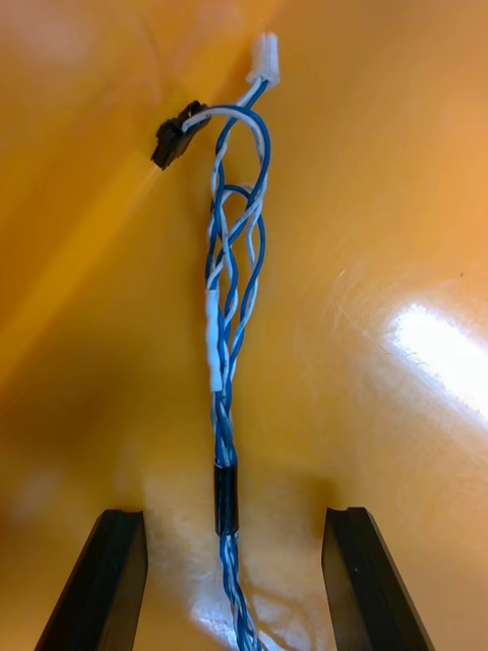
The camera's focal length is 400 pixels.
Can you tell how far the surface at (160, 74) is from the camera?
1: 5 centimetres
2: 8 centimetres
2
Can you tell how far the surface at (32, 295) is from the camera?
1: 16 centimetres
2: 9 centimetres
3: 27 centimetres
2
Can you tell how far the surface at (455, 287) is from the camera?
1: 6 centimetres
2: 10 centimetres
2
